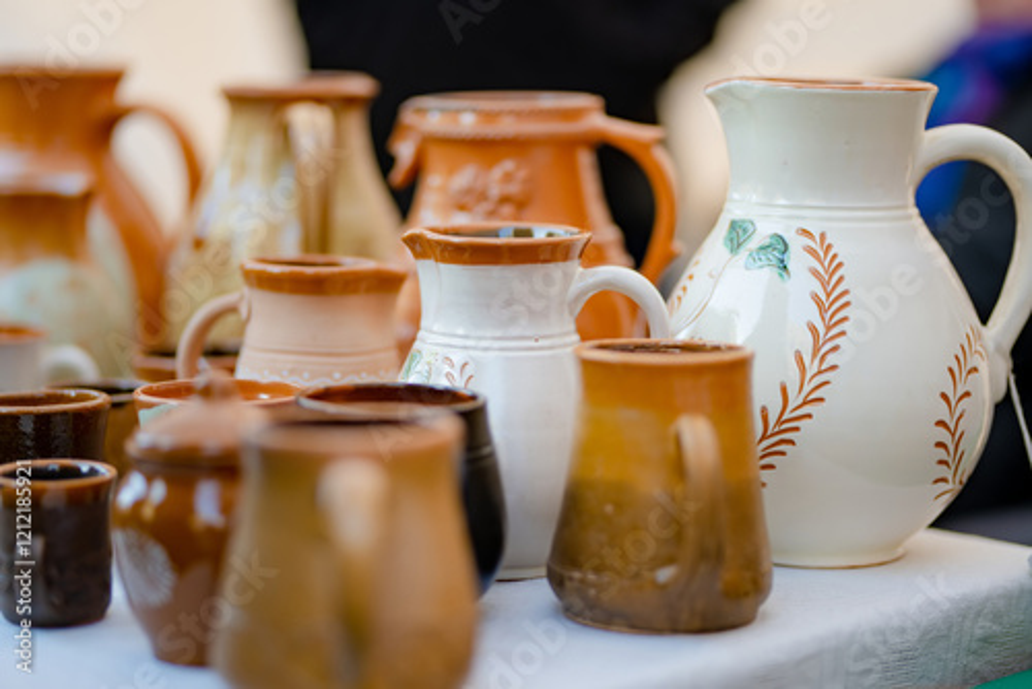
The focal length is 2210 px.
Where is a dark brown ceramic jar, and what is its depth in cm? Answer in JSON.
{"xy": [180, 518], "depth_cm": 88.8}
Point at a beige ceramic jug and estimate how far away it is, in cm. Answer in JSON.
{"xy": [306, 320], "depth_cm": 109.7}
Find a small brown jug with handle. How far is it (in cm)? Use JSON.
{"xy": [663, 491], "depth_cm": 91.3}
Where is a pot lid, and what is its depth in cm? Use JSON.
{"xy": [199, 428], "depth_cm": 88.4}
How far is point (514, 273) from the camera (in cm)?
99.8
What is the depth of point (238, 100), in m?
1.395
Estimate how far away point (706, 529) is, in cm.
91.0
